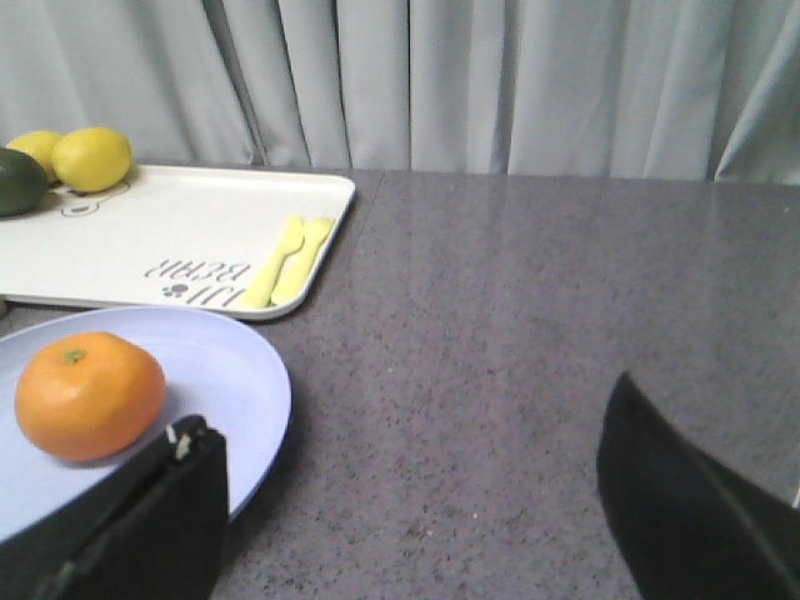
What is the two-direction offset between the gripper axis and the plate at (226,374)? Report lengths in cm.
left 11.5 cm / down 12.3 cm

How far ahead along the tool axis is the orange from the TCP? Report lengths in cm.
18.3 cm

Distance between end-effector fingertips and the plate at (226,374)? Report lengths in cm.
30.6 cm

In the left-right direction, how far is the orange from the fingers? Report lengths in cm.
left 16.1 cm

